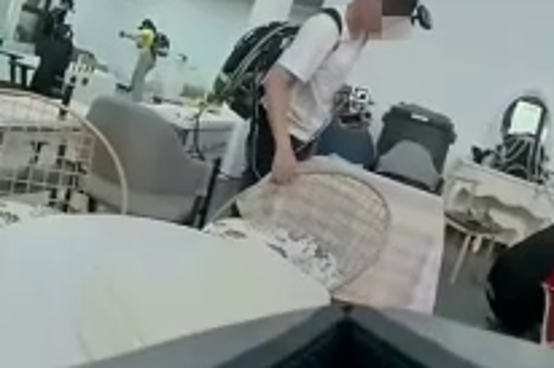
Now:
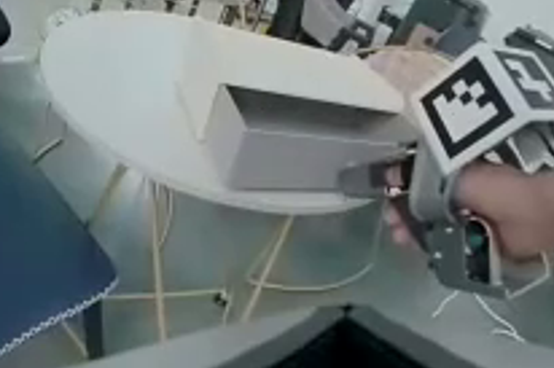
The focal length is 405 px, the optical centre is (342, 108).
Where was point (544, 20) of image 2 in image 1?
[415, 95]
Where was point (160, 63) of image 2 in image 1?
[51, 306]
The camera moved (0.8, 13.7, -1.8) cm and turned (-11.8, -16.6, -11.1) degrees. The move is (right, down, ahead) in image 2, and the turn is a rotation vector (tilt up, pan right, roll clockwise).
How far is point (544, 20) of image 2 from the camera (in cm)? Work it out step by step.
In image 1: (415, 95)
Lens distortion: too large to triangulate
Estimated depth: about 341.8 cm
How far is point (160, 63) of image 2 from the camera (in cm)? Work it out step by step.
In image 1: (51, 306)
Lens distortion: too large to triangulate
Estimated depth: about 49.8 cm
